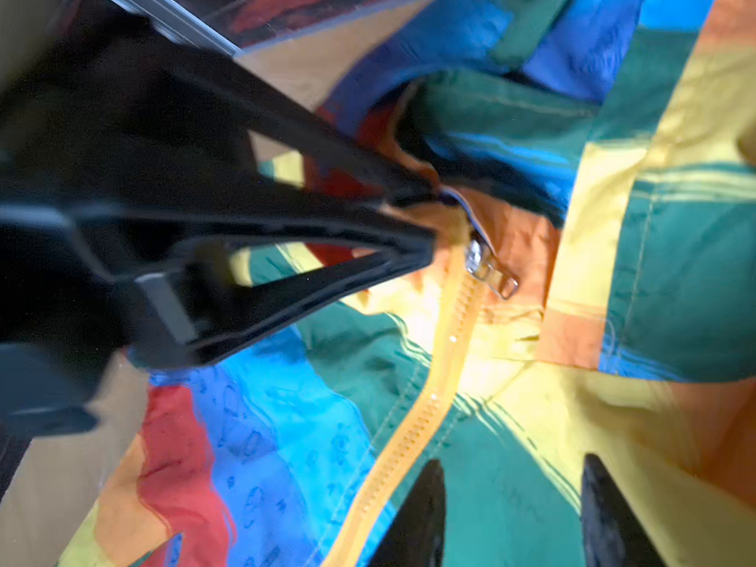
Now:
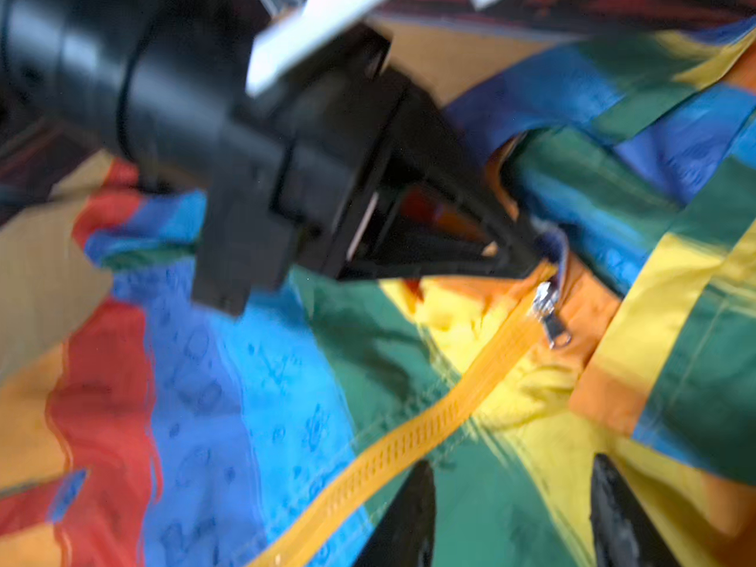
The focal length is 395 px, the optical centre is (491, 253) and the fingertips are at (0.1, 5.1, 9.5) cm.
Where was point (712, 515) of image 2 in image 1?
[691, 426]
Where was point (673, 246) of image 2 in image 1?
[596, 154]
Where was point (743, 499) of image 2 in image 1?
[721, 398]
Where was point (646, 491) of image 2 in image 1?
[621, 421]
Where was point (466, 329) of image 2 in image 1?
[417, 312]
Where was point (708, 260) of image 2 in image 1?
[632, 155]
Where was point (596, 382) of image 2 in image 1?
[556, 324]
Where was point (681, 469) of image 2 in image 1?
[650, 388]
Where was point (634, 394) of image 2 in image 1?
[592, 325]
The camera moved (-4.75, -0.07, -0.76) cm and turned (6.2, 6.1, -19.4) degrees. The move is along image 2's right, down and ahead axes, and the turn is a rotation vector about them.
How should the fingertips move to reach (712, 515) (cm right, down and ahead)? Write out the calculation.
Same point in image 1: (691, 426)
Lens distortion: small
With the camera's turn undone = (691, 426) rotated by (-6.2, -6.1, 19.4) degrees = (576, 523)
Parallax in x = 576 - 712 = -136 px
Pixels from centre = 576 - 491 = 85 px
Depth = (focal length × move right - pixels from centre × move ahead) / parallax = (395 × (-4.75) - 85 × (-0.76)) / (-136) = (-1876.25 - (-64.6)) / (-136) = -1811.65 / (-136) = 13.3 cm
Right of the camera ≈ 7.4 cm
Down from the camera ≈ 8.2 cm
Offset = (right, down, depth) - fingertips = (7.4, 8.2, 13.3) - (0.1, 5.1, 9.5) = (7.3, 3.1, 3.8) cm
Is that point where the fingertips would close? no
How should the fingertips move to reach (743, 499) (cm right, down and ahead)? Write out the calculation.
Same point in image 1: (721, 398)
Lens distortion: small
With the camera's turn undone = (721, 398) rotated by (-6.2, -6.1, 19.4) degrees = (612, 503)
Parallax in x = 612 - 743 = -131 px
Pixels from centre = 612 - 491 = 121 px
Depth = (focal length × move right - pixels from centre × move ahead) / parallax = (395 × (-4.75) - 121 × (-0.76)) / (-131) = (-1876.25 - (-91.96)) / (-131) = -1784.29 / (-131) = 13.6 cm
Right of the camera ≈ 8.7 cm
Down from the camera ≈ 7.9 cm
Offset = (right, down, depth) - fingertips = (8.7, 7.9, 13.6) - (0.1, 5.1, 9.5) = (8.6, 2.8, 4.1) cm
Is that point where the fingertips would close? no
